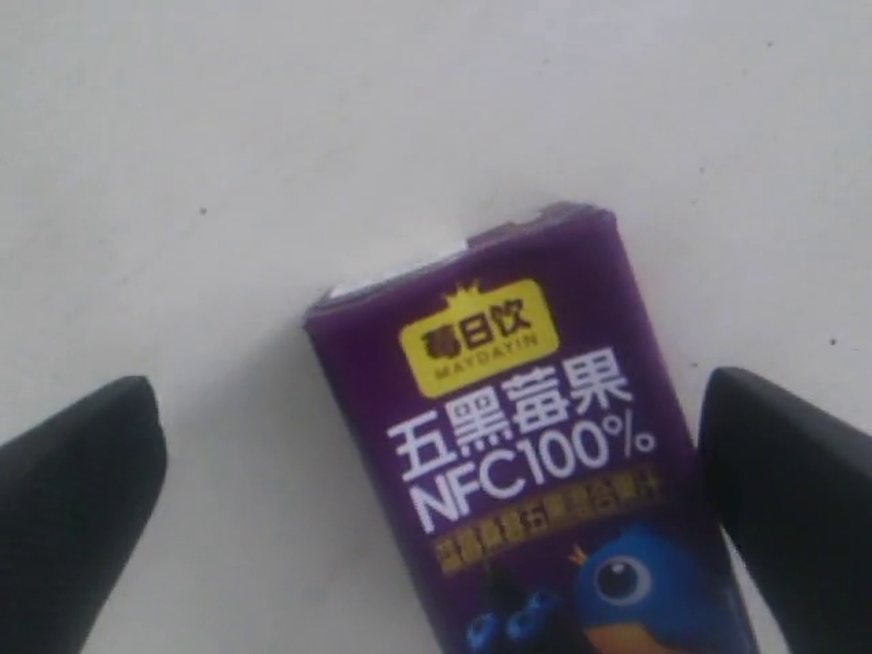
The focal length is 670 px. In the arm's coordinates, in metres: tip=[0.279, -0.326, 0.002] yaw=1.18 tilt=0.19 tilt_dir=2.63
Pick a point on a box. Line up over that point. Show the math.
Box: pixel (525, 451)
Where the gripper would land: (442, 475)
Gap right in the picture ≈ 0.012 m
Gap up in the picture ≈ 0.011 m
Picture right, in the arm's axes = (cos(yaw), sin(yaw)) = (cos(1.18), sin(1.18)) = (0.381, 0.925)
Picture up, in the arm's axes = (-sin(yaw), cos(yaw)) = (-0.925, 0.381)
Move = gap right · picture right + gap up · picture up = 0.012 · (0.381, 0.925) + 0.011 · (-0.925, 0.381) = (-0.006, 0.015) m
Goal = tip + move = (0.279, -0.326) + (-0.006, 0.015) = (0.273, -0.311) m
Distance to move = √((-0.006)² + 0.015²) = 0.016 m
Lined up before moving (within 0.02 m)? 0.016 < 0.02, so yes
